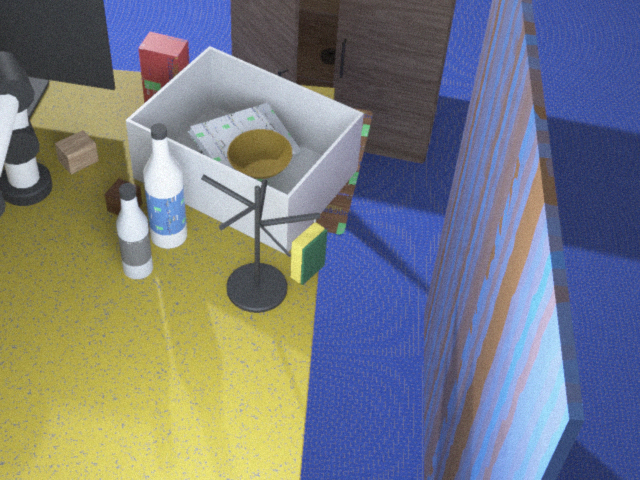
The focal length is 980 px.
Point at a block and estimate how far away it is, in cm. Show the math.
Pixel: (76, 152)
Opposite edges: (59, 160), (94, 143)
Size in the image = √((94 - 59)² + (160 - 143)²) = 39 px
True size ≈ 8.5 cm
Depth = focal length · true size / size in the image = 980 · 8.5 / 39 = 213.6 cm
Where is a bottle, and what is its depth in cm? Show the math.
Pixel: (133, 235)
Opposite edges: (118, 232), (148, 229)
Size in the image = √((148 - 118)² + (232 - 229)²) = 30 px
True size ≈ 5.7 cm
Depth = focal length · true size / size in the image = 980 · 5.7 / 30 = 186.2 cm
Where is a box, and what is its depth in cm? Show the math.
Pixel: (161, 61)
Opposite edges: (140, 68), (189, 63)
Size in the image = √((189 - 140)² + (68 - 63)²) = 49 px
True size ≈ 11.1 cm
Depth = focal length · true size / size in the image = 980 · 11.1 / 49 = 222.0 cm
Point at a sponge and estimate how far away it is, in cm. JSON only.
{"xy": [308, 253], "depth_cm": 184.6}
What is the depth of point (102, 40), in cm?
214.1
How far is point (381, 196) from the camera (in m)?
3.404
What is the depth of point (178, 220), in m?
1.994
